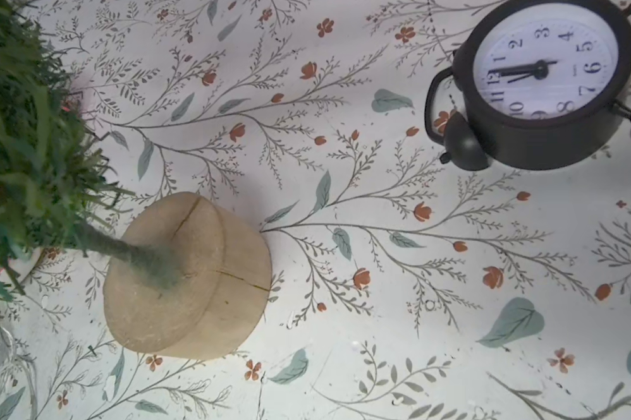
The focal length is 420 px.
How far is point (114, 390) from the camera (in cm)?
30.4
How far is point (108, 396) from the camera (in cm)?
30.4
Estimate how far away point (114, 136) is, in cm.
41.0
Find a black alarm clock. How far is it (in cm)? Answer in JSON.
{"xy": [544, 62], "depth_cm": 22.7}
